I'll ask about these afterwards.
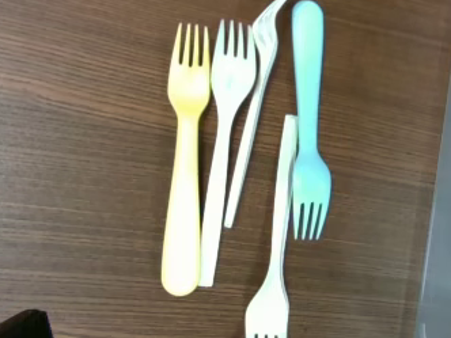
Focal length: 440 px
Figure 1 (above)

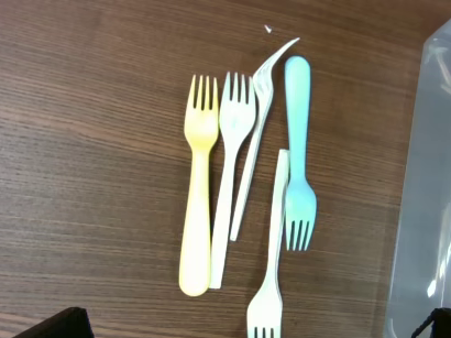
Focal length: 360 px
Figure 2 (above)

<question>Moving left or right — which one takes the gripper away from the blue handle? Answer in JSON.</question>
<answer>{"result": "left"}</answer>
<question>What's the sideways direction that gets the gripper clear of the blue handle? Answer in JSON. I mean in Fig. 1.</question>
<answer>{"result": "left"}</answer>
